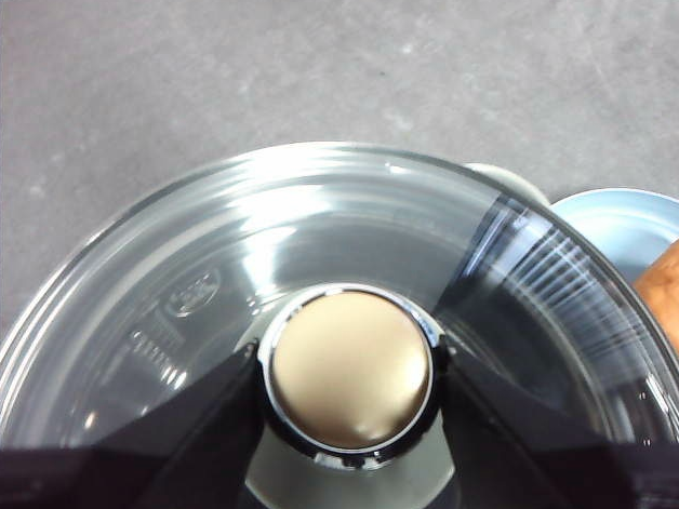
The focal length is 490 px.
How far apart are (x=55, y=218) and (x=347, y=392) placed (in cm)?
34.2

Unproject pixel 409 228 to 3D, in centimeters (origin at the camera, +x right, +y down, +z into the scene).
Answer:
(2.8, -1.0, 19.7)

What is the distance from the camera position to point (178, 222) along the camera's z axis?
0.617 feet

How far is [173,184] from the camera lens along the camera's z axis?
0.186m

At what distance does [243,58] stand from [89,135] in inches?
5.75

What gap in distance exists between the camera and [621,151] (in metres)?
0.405

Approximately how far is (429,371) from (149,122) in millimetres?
372

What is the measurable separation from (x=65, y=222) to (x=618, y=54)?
0.497 metres

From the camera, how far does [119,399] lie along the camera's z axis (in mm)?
182

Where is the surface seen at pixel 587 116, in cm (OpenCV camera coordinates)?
(21.4, -12.0, 42.1)

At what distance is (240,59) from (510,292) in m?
0.351

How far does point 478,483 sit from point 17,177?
40.9cm

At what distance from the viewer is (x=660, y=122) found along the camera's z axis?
0.420 metres

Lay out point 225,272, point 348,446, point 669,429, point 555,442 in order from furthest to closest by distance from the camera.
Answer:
point 225,272, point 669,429, point 348,446, point 555,442

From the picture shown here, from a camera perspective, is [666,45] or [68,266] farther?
[666,45]

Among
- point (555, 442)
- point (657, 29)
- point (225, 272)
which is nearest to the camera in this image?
point (555, 442)

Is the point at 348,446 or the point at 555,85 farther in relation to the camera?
the point at 555,85

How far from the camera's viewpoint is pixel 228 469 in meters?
0.098

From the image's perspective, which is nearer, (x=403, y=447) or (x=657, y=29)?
(x=403, y=447)

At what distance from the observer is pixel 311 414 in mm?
102

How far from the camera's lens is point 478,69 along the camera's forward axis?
1.452ft

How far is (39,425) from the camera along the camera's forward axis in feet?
0.537

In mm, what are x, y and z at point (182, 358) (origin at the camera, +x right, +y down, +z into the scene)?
(-62, 41, 196)
